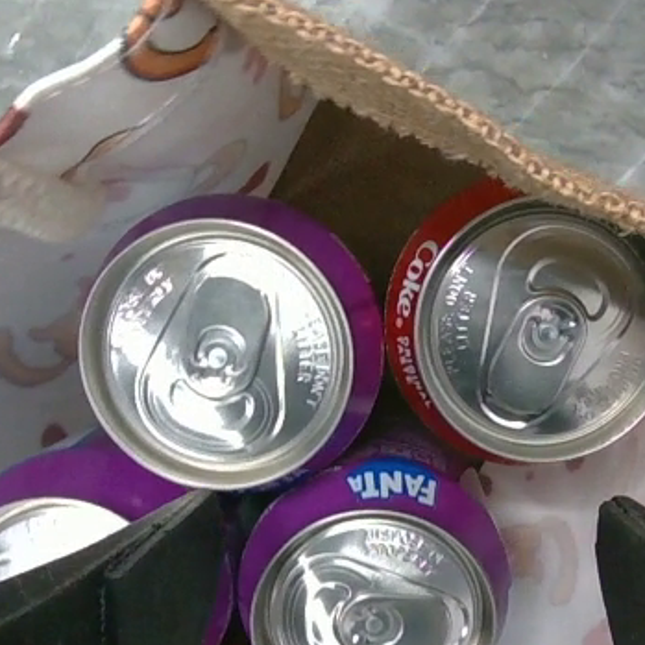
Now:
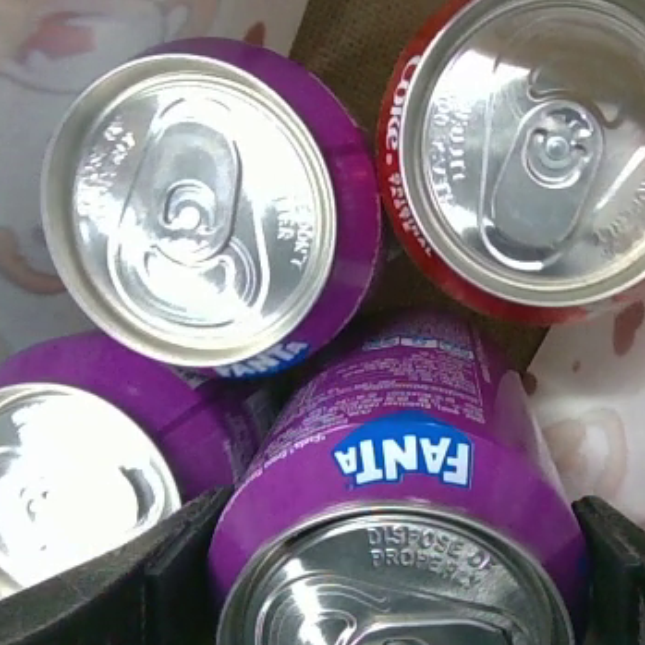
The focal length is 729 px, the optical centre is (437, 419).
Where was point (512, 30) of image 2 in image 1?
[515, 234]
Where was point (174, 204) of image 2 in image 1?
[205, 345]
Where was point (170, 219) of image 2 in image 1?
[200, 357]
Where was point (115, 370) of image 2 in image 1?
[121, 484]
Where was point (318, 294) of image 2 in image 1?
[327, 434]
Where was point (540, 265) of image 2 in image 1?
[524, 425]
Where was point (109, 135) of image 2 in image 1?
[149, 279]
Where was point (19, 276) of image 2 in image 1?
[9, 371]
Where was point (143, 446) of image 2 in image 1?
hidden
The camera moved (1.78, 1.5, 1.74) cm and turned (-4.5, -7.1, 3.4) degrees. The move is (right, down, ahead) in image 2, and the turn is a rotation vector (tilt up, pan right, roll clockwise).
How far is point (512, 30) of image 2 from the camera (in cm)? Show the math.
Same point in image 1: (515, 234)
Lens distortion: small
Without the rotation = (515, 234) rotated by (4.5, 7.1, -3.4) degrees = (598, 160)
Shift in y = 160 - 30 = 130 px
Pixels from centre = 160 - 419 = -259 px
Depth = (focal length * move down - pixels from centre * move ahead) / shift = (729 * 1.5 - (-259) * 1.74) / 130 = (1093.5 - (-450.66)) / 130 = 1544.16 / 130 = 11.9 cm
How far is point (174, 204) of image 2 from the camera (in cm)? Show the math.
Same point in image 1: (205, 345)
Lens distortion: small
Without the rotation = (205, 345) rotated by (4.5, 7.1, -3.4) degrees = (294, 301)
Shift in x = 294 - 174 = 120 px
Pixels from centre = 294 - 437 = -143 px
Depth = (focal length * move right - pixels from centre * move ahead) / shift = (729 * 1.78 - (-143) * 1.74) / 120 = (1297.62 - (-248.82)) / 120 = 1546.44 / 120 = 12.9 cm
